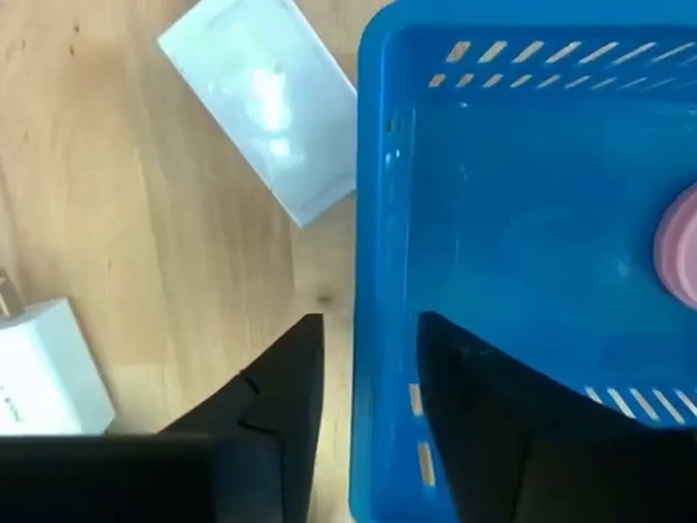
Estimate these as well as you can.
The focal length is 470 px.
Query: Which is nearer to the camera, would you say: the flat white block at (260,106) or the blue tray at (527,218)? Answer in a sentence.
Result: That would be the flat white block.
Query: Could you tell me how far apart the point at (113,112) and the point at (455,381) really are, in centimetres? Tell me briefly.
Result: ~12.4 cm
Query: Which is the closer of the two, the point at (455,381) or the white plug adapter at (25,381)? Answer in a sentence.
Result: It looks like the point at (455,381) is nearer.
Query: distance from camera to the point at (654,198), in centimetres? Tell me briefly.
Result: 14.0 cm from the camera.
